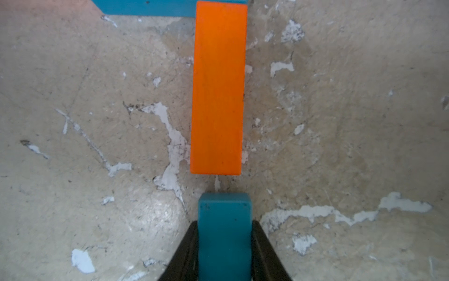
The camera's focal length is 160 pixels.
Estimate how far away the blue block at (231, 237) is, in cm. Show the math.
Real span ≈ 2.8 cm
Edge pixels: (198, 237), (250, 237)
Span in the image = 250 − 198 = 52 px
Depth = focal length × real span ÷ span in the image = 160 × 2.8 ÷ 52 = 8.6 cm
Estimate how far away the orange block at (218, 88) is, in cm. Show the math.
Real span ≈ 2.8 cm
Edge pixels: (192, 87), (243, 89)
Span in the image = √((243 − 192)² + (89 − 87)²) = 51 px
Depth = focal length × real span ÷ span in the image = 160 × 2.8 ÷ 51 = 8.8 cm
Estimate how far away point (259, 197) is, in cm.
10.3
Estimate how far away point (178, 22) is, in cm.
10.2
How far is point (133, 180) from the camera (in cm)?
10.1
